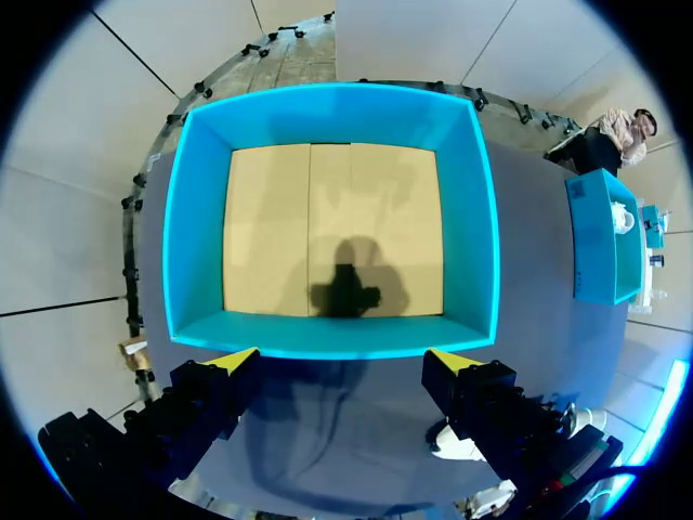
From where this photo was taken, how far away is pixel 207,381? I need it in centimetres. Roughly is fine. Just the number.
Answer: 6
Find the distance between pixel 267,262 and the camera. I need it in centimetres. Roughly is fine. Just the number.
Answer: 34
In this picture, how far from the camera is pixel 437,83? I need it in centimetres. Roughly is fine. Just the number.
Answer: 106
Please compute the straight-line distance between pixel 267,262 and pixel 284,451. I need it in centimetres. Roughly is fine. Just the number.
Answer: 39
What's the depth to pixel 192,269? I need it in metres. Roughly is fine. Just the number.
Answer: 0.25
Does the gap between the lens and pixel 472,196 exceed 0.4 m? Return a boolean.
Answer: false
